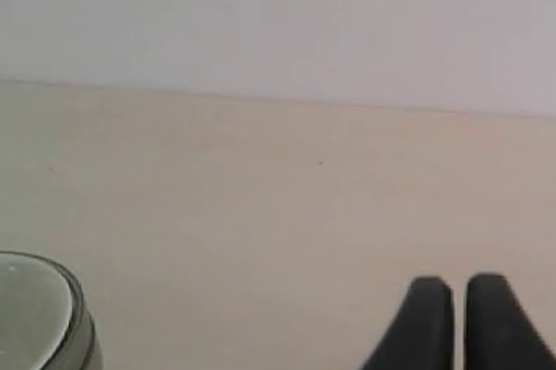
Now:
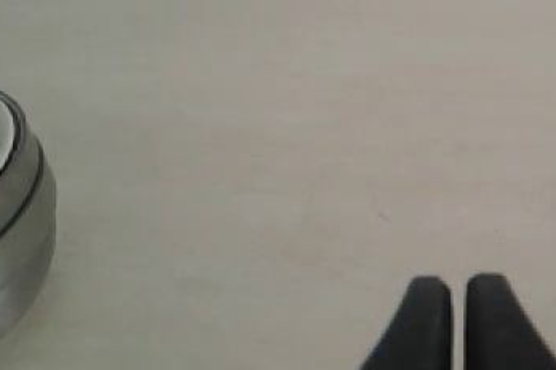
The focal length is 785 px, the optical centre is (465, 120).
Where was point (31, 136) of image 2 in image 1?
[86, 313]
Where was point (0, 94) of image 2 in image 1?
[62, 269]
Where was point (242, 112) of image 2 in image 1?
[281, 283]
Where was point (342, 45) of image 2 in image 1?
[380, 216]
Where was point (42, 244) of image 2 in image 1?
out of view
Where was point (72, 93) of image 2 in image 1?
[121, 258]
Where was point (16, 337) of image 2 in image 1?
out of view
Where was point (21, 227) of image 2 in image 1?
out of view
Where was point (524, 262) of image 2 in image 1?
out of view
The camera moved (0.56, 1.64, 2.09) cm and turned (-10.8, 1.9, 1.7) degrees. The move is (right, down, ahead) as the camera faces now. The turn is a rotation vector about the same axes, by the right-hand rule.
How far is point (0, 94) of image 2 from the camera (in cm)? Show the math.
Match in image 1: (62, 269)
Lens distortion: too large to triangulate
Estimated depth ~ 33.6 cm
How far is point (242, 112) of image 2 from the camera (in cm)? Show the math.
Match in image 1: (281, 283)
Lens distortion: small
Corrected for the turn = (281, 283) rotated by (10.8, -1.9, -1.7) degrees = (260, 139)
Shift in y = 139 - 112 = 27 px
Pixels from centre = 139 - 120 = 19 px
Depth = (focal length * move down - pixels from centre * move ahead) / shift = (785 * 1.64 - 19 * 2.09) / 27 = (1287.4 - 39.71) / 27 = 1247.69 / 27 = 46.2 cm
